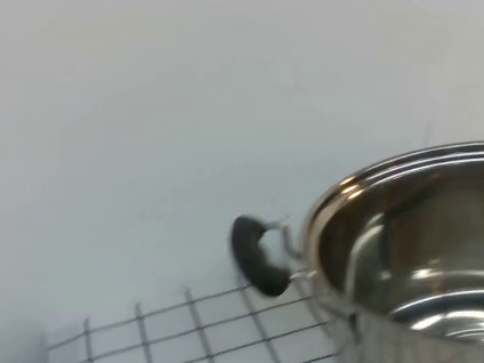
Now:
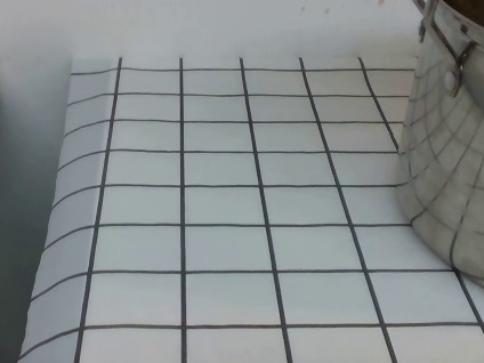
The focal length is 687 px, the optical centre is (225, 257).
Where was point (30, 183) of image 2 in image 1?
out of view
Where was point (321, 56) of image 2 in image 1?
hidden
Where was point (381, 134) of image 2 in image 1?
[321, 337]
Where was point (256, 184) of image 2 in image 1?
out of view
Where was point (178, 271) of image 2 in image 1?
out of view
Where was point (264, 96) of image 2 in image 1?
[216, 325]
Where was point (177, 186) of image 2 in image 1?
out of view
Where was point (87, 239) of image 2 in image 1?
out of view
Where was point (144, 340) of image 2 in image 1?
out of view
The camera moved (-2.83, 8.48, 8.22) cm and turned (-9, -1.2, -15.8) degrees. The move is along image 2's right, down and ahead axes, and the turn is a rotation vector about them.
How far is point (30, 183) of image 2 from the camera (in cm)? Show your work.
In image 1: out of view, so can't triangulate
Depth ≈ 65.7 cm
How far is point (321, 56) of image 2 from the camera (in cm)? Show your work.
In image 1: hidden, so can't triangulate
Depth ≈ 58.1 cm
